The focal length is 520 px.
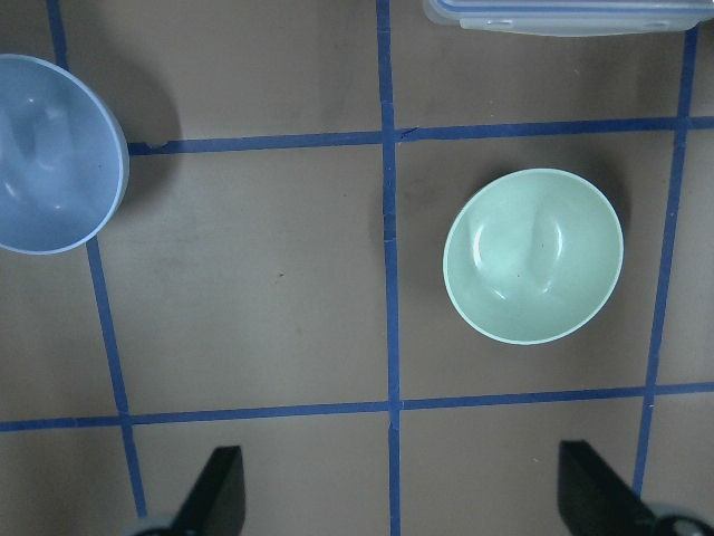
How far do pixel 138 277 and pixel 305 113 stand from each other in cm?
19.5

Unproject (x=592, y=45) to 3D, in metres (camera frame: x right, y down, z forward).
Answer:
(0.179, -0.171, 0.397)

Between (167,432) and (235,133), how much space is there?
0.907 ft

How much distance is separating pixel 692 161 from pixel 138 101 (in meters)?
0.445

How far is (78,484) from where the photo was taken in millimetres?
487

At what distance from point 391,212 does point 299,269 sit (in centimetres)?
9.0

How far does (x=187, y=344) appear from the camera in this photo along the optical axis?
453 mm

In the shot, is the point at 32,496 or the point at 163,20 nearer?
the point at 163,20

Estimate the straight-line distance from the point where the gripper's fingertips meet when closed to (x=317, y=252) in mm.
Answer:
287

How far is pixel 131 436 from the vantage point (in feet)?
1.558

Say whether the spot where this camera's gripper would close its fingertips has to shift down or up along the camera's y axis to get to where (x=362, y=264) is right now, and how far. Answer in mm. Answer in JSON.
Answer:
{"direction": "up", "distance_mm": 61}

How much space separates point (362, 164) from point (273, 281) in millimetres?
123

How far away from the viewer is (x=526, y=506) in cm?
50.8

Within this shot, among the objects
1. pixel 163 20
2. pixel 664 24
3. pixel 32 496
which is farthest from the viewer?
pixel 32 496

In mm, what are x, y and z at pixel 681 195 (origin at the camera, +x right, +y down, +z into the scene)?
(268, -60, 431)

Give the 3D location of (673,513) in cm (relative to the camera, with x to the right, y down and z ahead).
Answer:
(31.4, 24.5, 51.6)

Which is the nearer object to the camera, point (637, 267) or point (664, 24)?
point (664, 24)

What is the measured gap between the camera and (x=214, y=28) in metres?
0.387

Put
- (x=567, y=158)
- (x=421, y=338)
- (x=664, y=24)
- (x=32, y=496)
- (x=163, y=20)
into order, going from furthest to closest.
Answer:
(x=32, y=496), (x=421, y=338), (x=567, y=158), (x=163, y=20), (x=664, y=24)

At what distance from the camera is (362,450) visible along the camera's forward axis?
1.594 feet

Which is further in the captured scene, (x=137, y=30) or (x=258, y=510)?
(x=258, y=510)

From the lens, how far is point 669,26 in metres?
0.330

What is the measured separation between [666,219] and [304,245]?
12.03 inches

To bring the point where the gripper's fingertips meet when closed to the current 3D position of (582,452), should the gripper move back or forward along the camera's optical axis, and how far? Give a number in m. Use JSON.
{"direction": "back", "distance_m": 0.025}

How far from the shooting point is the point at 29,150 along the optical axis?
1.318ft

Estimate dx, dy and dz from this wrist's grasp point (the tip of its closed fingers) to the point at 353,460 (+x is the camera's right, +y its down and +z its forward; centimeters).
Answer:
(-1.8, 12.4, 32.8)

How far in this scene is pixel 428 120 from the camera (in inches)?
16.10
